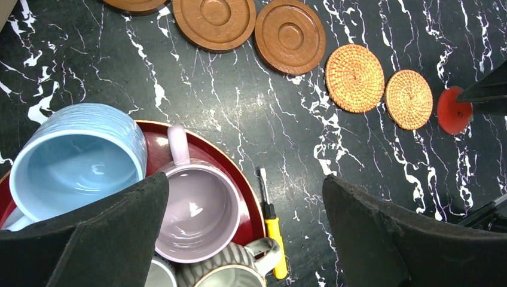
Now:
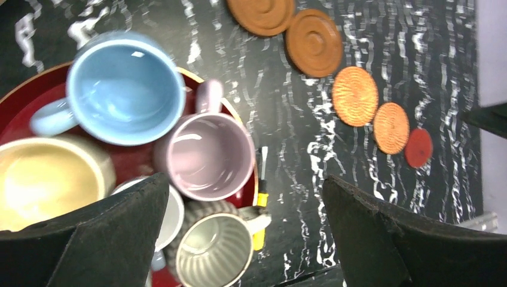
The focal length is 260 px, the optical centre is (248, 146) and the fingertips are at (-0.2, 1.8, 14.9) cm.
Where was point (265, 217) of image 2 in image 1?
[273, 254]
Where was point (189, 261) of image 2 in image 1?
out of view
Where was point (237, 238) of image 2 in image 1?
[251, 283]
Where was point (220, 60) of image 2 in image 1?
[190, 91]
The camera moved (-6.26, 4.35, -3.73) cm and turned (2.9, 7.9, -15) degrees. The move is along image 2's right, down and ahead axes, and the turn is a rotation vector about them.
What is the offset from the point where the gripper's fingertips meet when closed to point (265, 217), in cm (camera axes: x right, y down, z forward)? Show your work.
Match in image 1: (273, 254)
Lens distortion: small
With the camera's turn undone = (273, 254) rotated by (-2.9, -7.9, 15) degrees = (206, 268)
Shift in x = 206 - 265 = -59 px
Pixels from centre = 206 - 248 = -42 px
Depth = (focal length × move right - pixels from centre × move ahead) / shift = (260 × (-6.26) - (-42) × (-3.73)) / (-59) = (-1627.6 - 156.66) / (-59) = -1784.26 / (-59) = 30.2 cm
Right of the camera = (x - centre x) × depth / focal length = (265 - 248) × 30.2 / 260 = 2.0 cm
Down from the camera = (y - centre y) × depth / focal length = (217 - 146) × 30.2 / 260 = 8.2 cm
From the fingertips = (right, down, depth) - fingertips = (2.0, 8.2, 30.2) - (-0.2, 1.8, 14.9) = (2.2, 6.4, 15.3) cm
Between the fingers? no
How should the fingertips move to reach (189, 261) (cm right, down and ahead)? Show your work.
Match in image 1: out of view, so can't triangulate
Estimated depth ≈ 30.2 cm
Right of the camera ≈ -6.9 cm
Down from the camera ≈ 13.6 cm
From the fingertips = (right, down, depth) - fingertips = (-6.9, 13.6, 30.2) - (-0.2, 1.8, 14.9) = (-6.7, 11.8, 15.3) cm
Between the fingers? no
